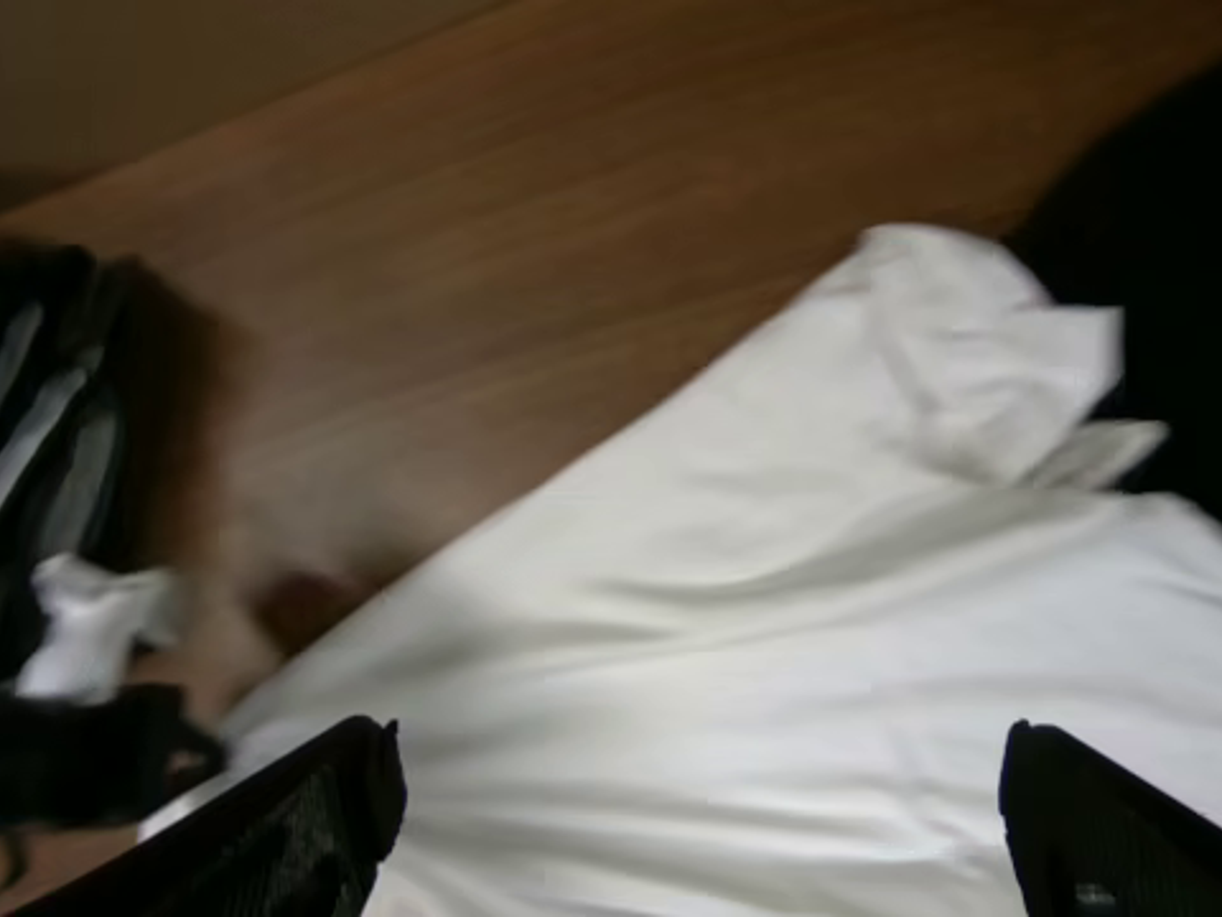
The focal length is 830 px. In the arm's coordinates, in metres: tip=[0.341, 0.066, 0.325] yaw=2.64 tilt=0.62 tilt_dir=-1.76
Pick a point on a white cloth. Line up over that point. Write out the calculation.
White cloth: pixel (711, 671)
Spot straight below the gripper: (844, 630)
Offset right in the image ≈ -0.069 m
Offset up in the image ≈ -0.022 m
Image right, in the arm's axes = (cos(yaw), sin(yaw)) = (cos(2.64), sin(2.64)) = (-0.877, 0.481)
Image up, in the arm's axes = (-sin(yaw), cos(yaw)) = (-0.481, -0.877)
Move = offset right × image right + offset up × image up = -0.069 × (-0.877, 0.481) + (-0.022) × (-0.481, -0.877) = (0.071, -0.014) m
Target = tip + move = (0.341, 0.066) + (0.071, -0.014) = (0.412, 0.052) m
Distance to move = √(0.071² + (-0.014)²) = 0.072 m
Already lined up (within 0.02 m)? 0.072 ≥ 0.02, so no
